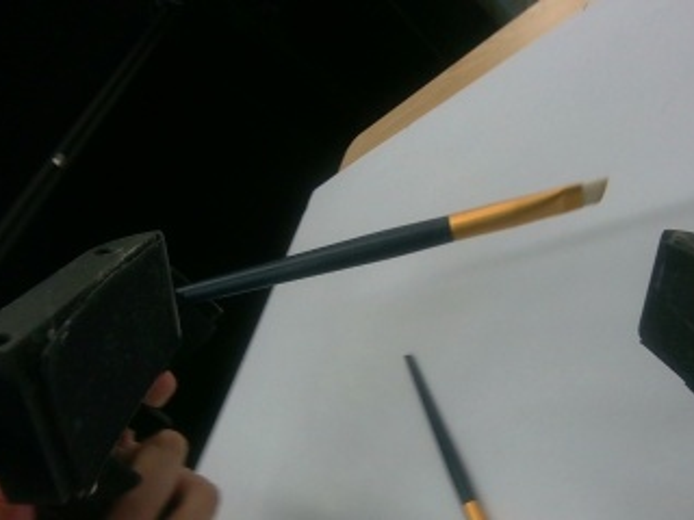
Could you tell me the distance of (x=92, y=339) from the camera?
0.226 ft

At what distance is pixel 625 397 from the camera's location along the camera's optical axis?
0.578 ft

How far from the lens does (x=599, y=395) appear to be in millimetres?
186

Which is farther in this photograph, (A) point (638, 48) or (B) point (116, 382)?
(A) point (638, 48)

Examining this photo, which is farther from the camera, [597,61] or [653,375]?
[597,61]

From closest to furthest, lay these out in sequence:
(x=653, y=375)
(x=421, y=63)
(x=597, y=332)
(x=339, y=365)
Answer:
(x=653, y=375)
(x=597, y=332)
(x=339, y=365)
(x=421, y=63)

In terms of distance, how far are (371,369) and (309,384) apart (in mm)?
87

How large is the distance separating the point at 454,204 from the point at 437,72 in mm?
1223

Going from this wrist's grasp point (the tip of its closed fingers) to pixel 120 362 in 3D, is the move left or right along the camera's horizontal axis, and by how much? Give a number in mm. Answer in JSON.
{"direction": "left", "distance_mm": 51}

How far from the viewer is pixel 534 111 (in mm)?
317

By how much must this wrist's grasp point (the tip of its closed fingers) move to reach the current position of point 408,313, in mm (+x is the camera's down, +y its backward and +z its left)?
(31, -215, -28)

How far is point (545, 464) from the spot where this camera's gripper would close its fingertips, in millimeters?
130

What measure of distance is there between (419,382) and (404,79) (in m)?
1.340

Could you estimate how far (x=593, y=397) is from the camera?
0.614ft

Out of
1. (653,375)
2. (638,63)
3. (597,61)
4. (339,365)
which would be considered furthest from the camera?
(339,365)

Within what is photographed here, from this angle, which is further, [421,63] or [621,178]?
[421,63]

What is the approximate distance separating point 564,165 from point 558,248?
5.7cm

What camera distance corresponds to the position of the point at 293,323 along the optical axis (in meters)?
0.487

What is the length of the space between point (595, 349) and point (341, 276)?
0.897 feet

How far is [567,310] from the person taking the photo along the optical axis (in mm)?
218

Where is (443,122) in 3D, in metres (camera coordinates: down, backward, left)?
(-0.126, -0.427, -0.089)

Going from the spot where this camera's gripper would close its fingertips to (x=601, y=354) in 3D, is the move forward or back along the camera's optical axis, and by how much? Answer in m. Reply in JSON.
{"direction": "forward", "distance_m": 0.082}

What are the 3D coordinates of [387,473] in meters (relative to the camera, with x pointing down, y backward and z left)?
(0.122, -0.267, -0.023)

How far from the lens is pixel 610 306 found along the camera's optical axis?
0.657 ft

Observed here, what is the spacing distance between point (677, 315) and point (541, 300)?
16.1 cm

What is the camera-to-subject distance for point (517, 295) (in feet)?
0.820

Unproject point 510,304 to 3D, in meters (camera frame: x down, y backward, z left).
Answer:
(0.024, -0.250, -0.089)
